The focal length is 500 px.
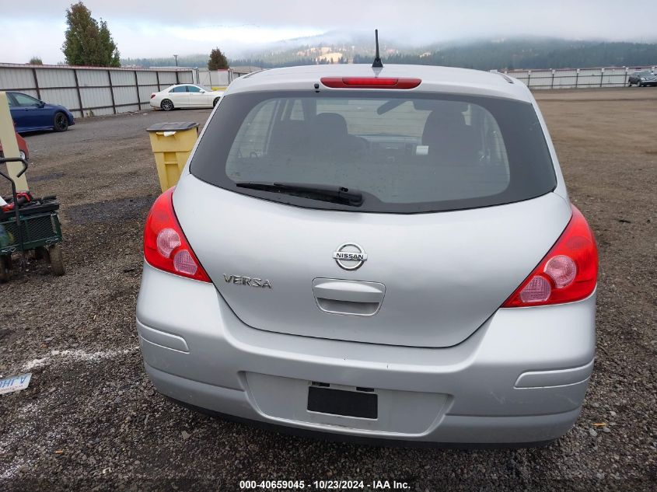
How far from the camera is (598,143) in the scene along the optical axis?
12797 millimetres

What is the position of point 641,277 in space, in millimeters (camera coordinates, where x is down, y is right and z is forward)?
(270, 2654, 4262)

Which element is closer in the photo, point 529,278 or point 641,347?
point 529,278

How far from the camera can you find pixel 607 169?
9.24 metres

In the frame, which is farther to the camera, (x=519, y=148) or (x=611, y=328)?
(x=611, y=328)

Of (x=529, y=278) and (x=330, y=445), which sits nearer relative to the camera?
(x=529, y=278)

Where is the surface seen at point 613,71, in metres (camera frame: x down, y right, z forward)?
(-17.97, 29.44, 51.91)

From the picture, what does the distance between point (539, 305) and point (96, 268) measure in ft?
13.3

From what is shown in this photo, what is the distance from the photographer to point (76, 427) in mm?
2484

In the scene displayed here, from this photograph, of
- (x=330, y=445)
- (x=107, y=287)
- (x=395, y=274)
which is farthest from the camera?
(x=107, y=287)

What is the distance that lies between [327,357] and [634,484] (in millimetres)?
1462

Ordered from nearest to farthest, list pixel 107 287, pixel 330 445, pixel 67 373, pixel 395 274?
pixel 395 274, pixel 330 445, pixel 67 373, pixel 107 287

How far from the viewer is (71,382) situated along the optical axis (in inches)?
113

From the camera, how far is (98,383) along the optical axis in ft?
9.34

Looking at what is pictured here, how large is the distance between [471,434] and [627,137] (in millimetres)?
14696

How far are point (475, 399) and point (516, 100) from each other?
4.01 ft

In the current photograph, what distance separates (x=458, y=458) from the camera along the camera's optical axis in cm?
230

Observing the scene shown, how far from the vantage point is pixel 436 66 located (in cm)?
258

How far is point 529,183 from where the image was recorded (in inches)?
74.5

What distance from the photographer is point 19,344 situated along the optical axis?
331cm

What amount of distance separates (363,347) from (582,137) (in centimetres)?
1459

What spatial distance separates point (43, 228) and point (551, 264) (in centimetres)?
399

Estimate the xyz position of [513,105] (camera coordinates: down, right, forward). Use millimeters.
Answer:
(-577, 759, 2062)
